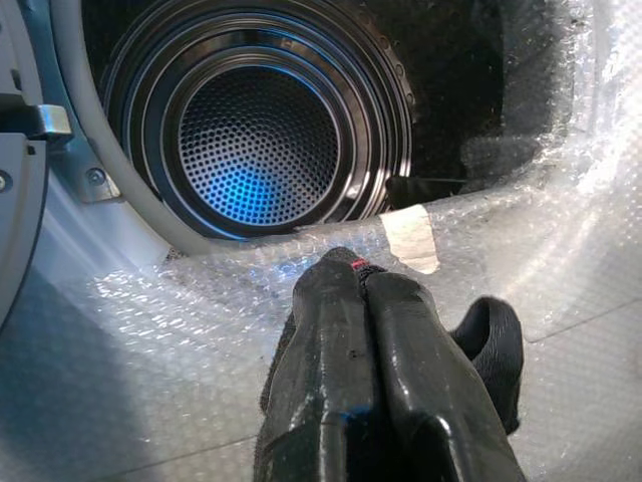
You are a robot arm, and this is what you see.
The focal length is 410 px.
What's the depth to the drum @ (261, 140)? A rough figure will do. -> About 77 cm.
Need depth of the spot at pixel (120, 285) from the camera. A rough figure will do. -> About 23 cm.
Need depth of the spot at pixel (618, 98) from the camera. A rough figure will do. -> About 34 cm.
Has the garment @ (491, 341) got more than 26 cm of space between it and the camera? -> Nope.
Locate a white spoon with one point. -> This image doesn't seem to have a white spoon in it.
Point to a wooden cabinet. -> I don't see the wooden cabinet anywhere in the frame.
